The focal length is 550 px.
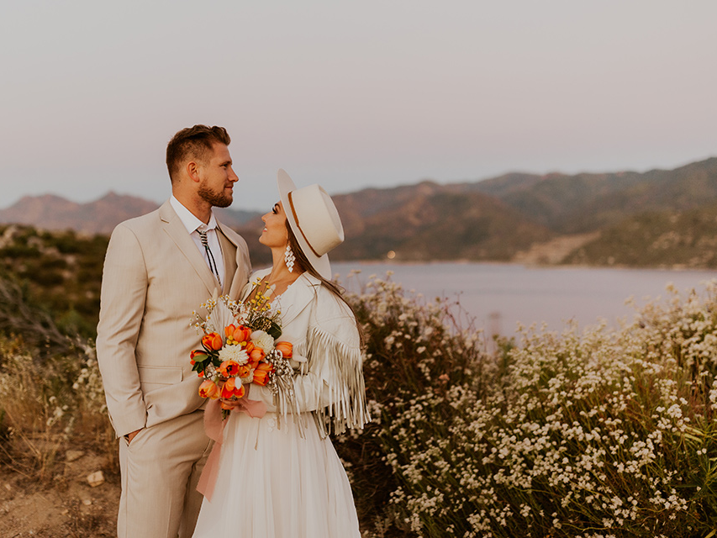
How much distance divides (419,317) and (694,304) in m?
2.54

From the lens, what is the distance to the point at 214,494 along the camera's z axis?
2603 millimetres

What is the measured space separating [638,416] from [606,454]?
0.36 meters

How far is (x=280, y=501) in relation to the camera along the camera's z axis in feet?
8.30

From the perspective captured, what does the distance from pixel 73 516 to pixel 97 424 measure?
4.01ft

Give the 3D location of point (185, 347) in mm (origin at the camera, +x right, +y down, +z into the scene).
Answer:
(-887, 402, 2814)

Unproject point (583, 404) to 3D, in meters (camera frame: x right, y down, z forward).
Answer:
(1.48, 0.89, 3.67)

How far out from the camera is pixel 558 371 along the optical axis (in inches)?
164

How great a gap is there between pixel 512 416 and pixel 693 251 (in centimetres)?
3304

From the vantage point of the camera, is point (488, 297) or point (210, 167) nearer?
point (210, 167)

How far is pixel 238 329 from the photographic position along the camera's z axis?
2.35 meters

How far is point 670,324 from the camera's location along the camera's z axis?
5367mm

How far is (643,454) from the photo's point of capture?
3.04 m

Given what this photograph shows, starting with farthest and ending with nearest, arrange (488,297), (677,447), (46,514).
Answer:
(488,297) → (46,514) → (677,447)

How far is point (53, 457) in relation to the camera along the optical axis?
4496 millimetres

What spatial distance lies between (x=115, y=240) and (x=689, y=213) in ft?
130

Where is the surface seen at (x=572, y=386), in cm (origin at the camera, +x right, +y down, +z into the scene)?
(152, 83, 395)

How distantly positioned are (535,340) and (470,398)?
0.76 metres

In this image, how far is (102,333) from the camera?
106 inches

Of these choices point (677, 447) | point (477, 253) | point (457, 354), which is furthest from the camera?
point (477, 253)

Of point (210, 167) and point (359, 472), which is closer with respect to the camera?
point (210, 167)

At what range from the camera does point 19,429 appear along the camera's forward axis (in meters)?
4.70
